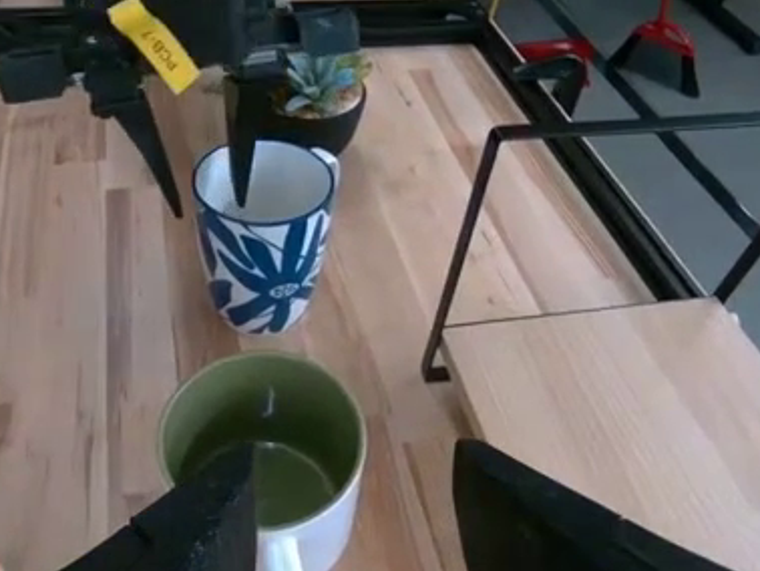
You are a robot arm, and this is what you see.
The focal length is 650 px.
Ignoring left-right and up-down, how far ahead of the fingers along the approach axis is the small potted plant at (308, 93)?
17.3 inches
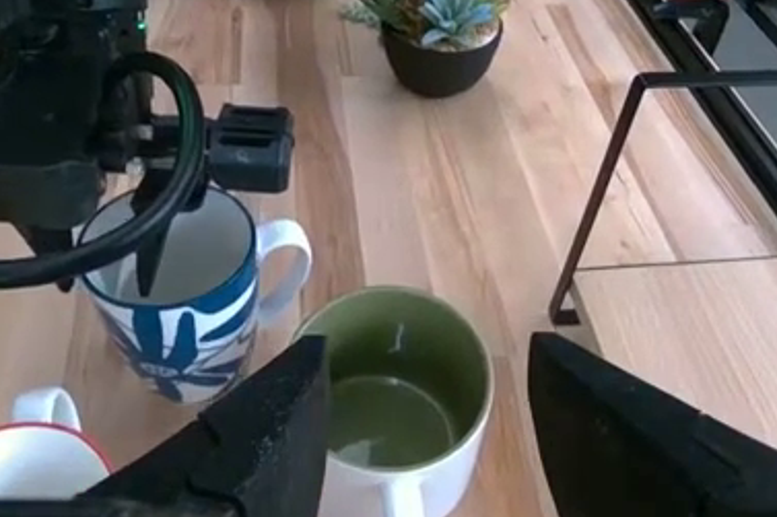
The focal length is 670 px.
Ignoring left-right and up-down, how far ahead of the fingers along the approach axis is the olive green mug at (390, 388)?
9.2 inches
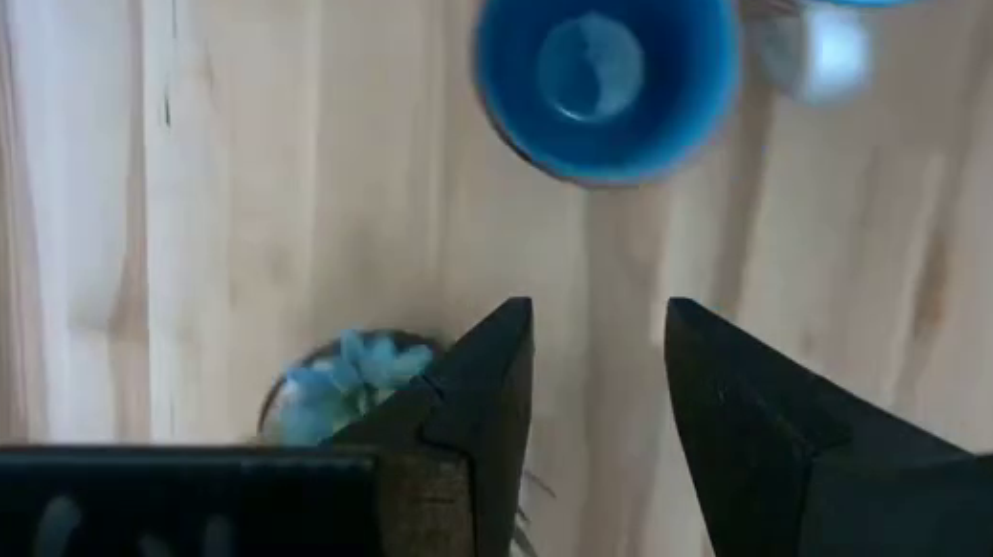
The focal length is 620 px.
Ignoring left-right and up-down, how far ahead of the fingers along the approach axis is the round blue ceramic mug at (603, 46)?
8.1 inches
